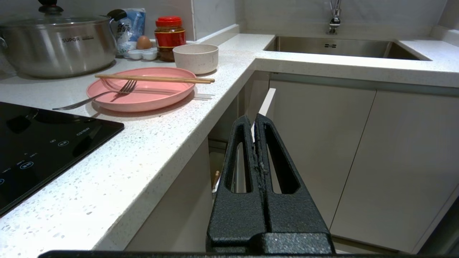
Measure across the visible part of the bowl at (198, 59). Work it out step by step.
True size ≈ 10.6 cm
Edges: (174, 59), (218, 59)
Apparent size = 218 − 174 = 44 px
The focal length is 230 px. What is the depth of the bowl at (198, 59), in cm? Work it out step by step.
Depth = focal length × true size / apparent size = 230 × 10.6 / 44 = 55.4 cm
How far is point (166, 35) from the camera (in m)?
0.66
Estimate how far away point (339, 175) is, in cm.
87.1
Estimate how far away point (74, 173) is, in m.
0.27
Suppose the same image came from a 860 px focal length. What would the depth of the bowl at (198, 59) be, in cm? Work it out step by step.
Depth = focal length × true size / apparent size = 860 × 10.6 / 44 = 207.2 cm
